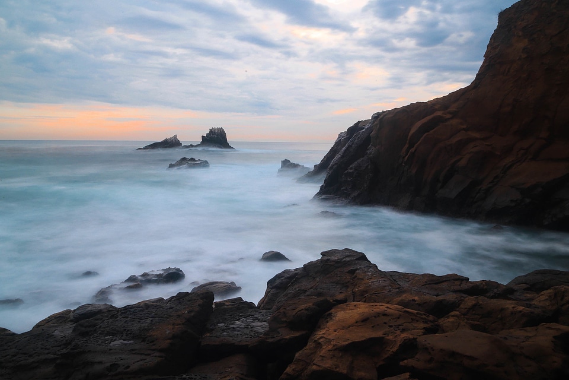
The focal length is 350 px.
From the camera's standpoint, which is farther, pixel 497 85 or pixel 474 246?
pixel 497 85

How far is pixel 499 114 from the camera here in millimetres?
11977

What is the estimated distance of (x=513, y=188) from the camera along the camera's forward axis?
10516 millimetres

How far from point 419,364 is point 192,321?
8.25 feet

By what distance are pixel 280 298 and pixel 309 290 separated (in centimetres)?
52

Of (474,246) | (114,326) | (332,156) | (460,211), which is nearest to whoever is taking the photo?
(114,326)

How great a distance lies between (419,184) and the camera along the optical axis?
42.6ft

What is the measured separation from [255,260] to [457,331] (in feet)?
21.9

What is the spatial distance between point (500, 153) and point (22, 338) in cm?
1279

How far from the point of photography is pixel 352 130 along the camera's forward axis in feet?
60.8

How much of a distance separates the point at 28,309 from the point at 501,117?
1433 cm

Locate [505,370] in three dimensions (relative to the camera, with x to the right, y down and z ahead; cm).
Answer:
(164, 134, 261)

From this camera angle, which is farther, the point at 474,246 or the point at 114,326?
the point at 474,246

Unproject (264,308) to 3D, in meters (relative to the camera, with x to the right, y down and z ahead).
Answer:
(-0.32, 1.84, 5.47)

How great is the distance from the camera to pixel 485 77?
12.7m

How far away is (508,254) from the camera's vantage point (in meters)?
9.10

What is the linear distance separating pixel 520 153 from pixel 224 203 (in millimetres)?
12893

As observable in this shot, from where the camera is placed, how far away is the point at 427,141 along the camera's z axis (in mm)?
12789

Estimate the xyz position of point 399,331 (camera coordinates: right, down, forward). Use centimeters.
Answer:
(110, 135, 338)

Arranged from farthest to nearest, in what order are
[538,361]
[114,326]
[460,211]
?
1. [460,211]
2. [114,326]
3. [538,361]

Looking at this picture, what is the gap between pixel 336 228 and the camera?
39.9ft

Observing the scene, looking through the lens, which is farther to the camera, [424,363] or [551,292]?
[551,292]

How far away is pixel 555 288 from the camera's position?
4246 millimetres
